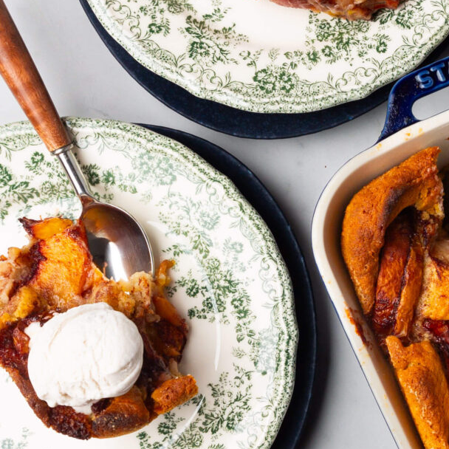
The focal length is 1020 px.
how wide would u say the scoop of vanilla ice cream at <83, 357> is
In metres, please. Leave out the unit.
0.05
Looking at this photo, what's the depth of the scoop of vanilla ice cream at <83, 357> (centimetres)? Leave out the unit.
47
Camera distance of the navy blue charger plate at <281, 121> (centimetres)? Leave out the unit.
52
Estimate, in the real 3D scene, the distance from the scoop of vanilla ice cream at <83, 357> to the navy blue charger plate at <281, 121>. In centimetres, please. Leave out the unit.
15
